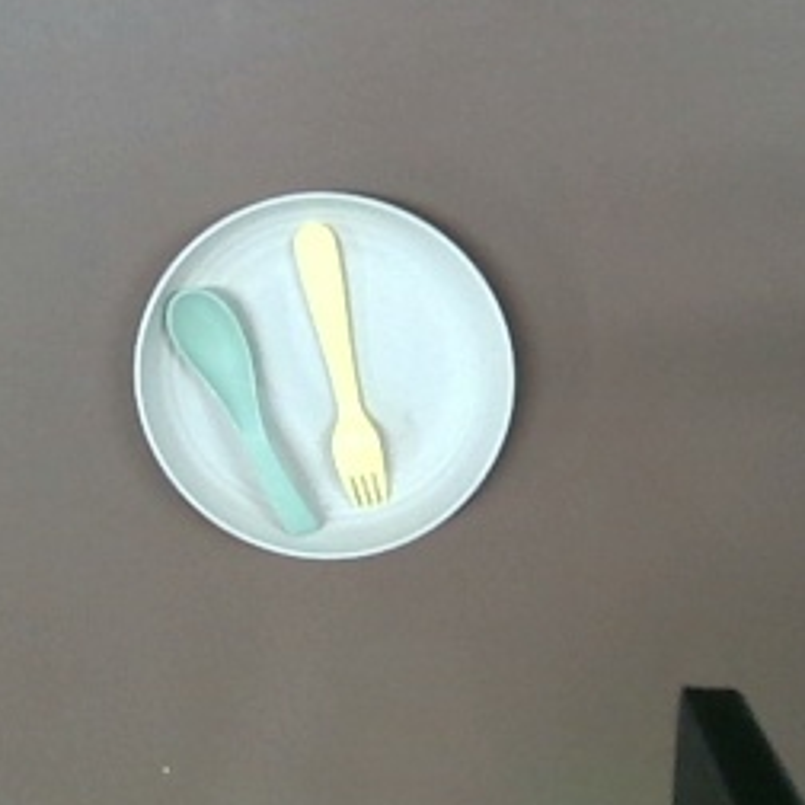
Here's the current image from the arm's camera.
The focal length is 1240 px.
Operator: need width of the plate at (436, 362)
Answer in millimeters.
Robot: 201mm.
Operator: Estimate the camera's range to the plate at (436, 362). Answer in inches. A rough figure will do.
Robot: 26in.
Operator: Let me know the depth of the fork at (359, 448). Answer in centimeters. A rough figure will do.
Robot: 67cm.
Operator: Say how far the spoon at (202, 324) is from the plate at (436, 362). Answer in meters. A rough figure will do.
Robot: 0.13m.
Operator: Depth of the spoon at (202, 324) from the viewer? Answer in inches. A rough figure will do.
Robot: 26in.
